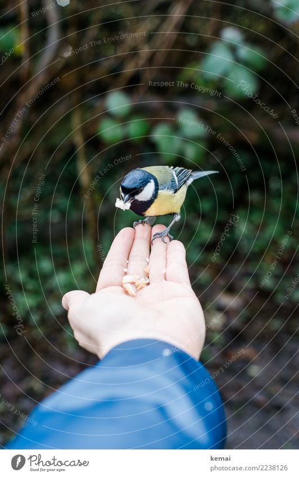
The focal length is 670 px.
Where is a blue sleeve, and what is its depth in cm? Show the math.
Position in the image: (131, 405)
Opposite edges: (6, 445), (218, 393)
Apparent size = √((218 - 6)² + (445 - 393)²) = 218 px
Real size ≈ 18.2 cm
Depth = focal length × real size / apparent size = 670 × 18.2 / 218 = 55.9 cm
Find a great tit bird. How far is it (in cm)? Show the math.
Position in the image: (157, 192)
Opposite edges: (118, 207), (217, 171)
Apparent size = √((217 - 118)² + (207 - 171)²) = 105 px
Real size ≈ 10.3 cm
Depth = focal length × real size / apparent size = 670 × 10.3 / 105 = 65.7 cm
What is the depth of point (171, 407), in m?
0.55
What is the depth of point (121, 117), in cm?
94.9
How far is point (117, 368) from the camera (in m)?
0.56
